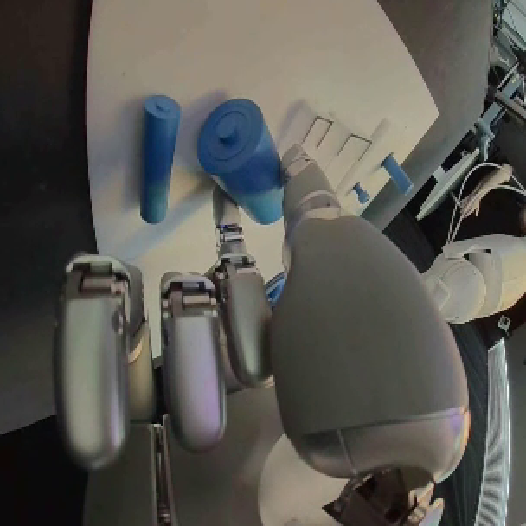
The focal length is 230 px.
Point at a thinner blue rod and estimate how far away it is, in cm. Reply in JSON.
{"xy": [158, 156], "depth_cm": 8.3}
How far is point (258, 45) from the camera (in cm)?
9.0
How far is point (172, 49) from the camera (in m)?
0.070
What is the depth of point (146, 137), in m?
0.078
